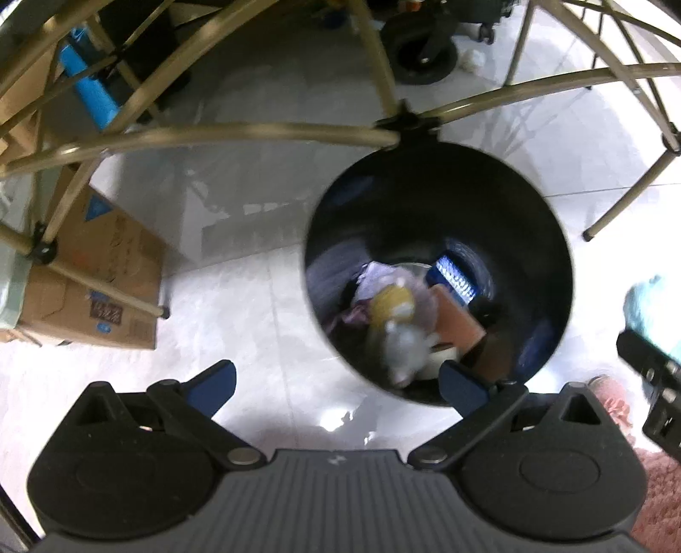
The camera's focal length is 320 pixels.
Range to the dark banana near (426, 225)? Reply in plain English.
I can't find the dark banana in this picture.

The spot at (343, 230) is how far from the spot at (598, 244)? Reply in plain English.
As the crow flies, the spot at (598, 244) to the spot at (343, 230) is 545 millimetres.

Estimate the distance from the camera to the spot at (486, 229). Reply in plain English.
From the look of it, the spot at (486, 229) is 323 millimetres from the camera.

